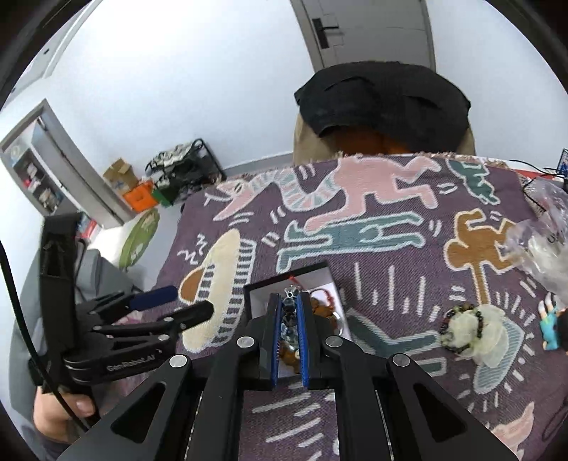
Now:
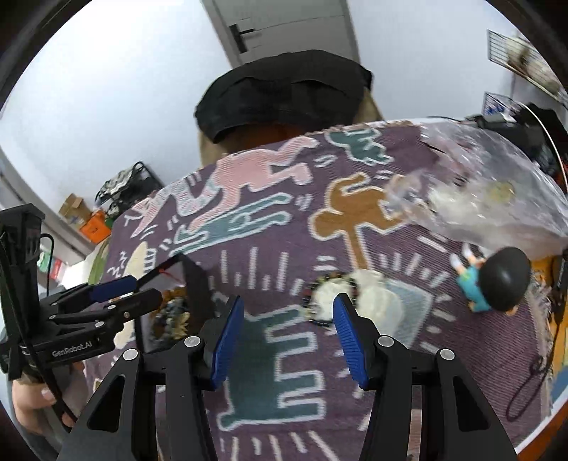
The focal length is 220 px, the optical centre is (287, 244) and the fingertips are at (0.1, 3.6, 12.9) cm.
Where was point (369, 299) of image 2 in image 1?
[491, 331]
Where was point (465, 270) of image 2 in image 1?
[546, 315]
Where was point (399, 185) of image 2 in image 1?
[512, 231]
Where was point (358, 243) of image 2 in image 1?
[481, 279]
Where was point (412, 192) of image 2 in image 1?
[519, 240]
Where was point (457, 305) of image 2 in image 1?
[536, 343]
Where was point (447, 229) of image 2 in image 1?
[545, 279]
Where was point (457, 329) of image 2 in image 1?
[534, 362]
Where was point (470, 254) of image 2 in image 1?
[550, 302]
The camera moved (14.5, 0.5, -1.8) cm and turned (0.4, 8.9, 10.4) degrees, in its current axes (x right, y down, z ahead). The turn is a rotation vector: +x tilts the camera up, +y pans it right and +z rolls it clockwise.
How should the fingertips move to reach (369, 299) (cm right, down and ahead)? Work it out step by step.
Same point in image 1: (491, 331)
Lens distortion: too large to triangulate
Depth by eye ≈ 21.7 cm
Right of the camera ≈ 8.8 cm
Down from the camera ≈ 5.9 cm
From the fingertips = (right, down, depth) - fingertips = (8.8, 5.9, 21.7) - (0.1, 3.6, 12.9) = (8.7, 2.3, 8.8) cm
Is that point where the fingertips would close? no
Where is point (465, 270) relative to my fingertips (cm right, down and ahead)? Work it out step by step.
Same point in image 1: (546, 315)
Lens distortion: too large to triangulate
Depth by eye ≈ 19.0 cm
Right of the camera ≈ 20.5 cm
Down from the camera ≈ 3.0 cm
From the fingertips = (right, down, depth) - fingertips = (20.5, 3.0, 19.0) - (0.1, 3.6, 12.9) = (20.4, -0.6, 6.1) cm
Is that point where the fingertips would close? no
